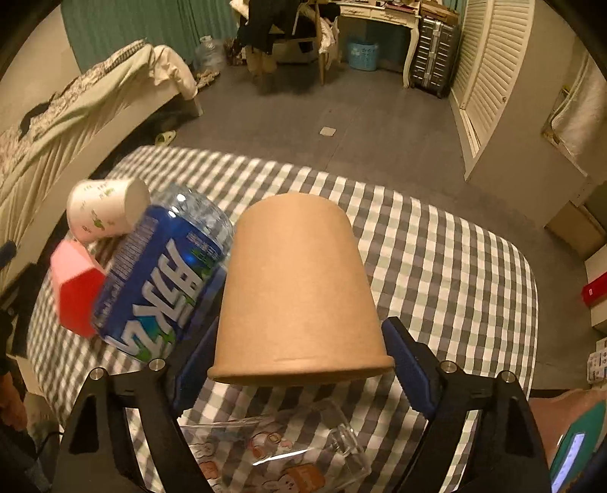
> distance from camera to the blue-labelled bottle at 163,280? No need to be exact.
11 centimetres
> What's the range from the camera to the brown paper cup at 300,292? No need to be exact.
8 centimetres
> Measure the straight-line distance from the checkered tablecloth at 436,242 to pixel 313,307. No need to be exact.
15 centimetres
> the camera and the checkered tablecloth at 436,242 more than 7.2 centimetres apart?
yes
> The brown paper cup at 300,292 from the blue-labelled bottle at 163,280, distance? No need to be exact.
8 centimetres
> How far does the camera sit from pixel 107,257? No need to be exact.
18 centimetres
